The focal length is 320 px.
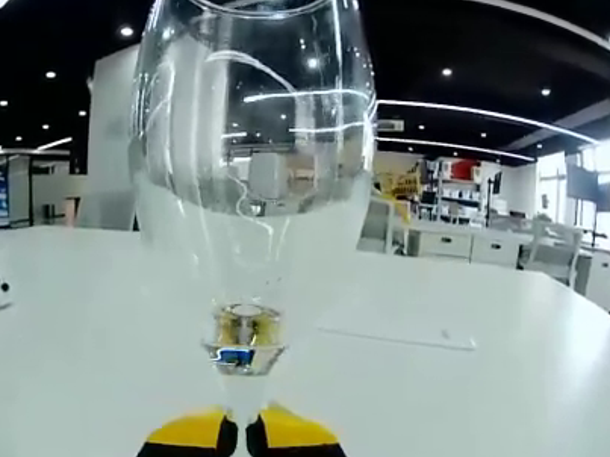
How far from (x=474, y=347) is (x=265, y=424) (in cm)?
37.4

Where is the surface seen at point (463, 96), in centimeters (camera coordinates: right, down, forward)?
(259.8, -208.1, 431.5)

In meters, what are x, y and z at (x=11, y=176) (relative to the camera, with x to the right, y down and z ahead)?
(-6.434, -1.388, 4.857)

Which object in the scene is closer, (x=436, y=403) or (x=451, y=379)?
(x=436, y=403)

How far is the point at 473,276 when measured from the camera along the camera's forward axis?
0.74 meters

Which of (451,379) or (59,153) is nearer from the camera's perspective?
(451,379)

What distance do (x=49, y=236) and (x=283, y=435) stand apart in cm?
147.0

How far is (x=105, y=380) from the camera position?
234mm

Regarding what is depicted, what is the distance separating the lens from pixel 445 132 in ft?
18.25

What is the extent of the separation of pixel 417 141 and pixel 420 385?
619.4 cm

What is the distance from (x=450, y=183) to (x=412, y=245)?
3744 millimetres

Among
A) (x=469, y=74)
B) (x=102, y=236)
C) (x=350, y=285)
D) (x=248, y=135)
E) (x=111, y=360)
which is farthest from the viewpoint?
(x=469, y=74)

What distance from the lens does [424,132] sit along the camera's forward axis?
18.585 ft

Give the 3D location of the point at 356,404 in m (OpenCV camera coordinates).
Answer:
(0.052, 0.152, 0.250)

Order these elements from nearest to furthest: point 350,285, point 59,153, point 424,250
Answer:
1. point 350,285
2. point 424,250
3. point 59,153

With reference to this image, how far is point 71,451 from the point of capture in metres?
0.14

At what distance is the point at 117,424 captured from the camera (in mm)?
182

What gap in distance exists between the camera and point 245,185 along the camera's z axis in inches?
3.32

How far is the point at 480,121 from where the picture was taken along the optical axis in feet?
16.54

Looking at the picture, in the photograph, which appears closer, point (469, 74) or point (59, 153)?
point (469, 74)

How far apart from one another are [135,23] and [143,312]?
342.1 centimetres

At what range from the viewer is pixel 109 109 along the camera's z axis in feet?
8.07

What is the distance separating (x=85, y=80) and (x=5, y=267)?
4.42m
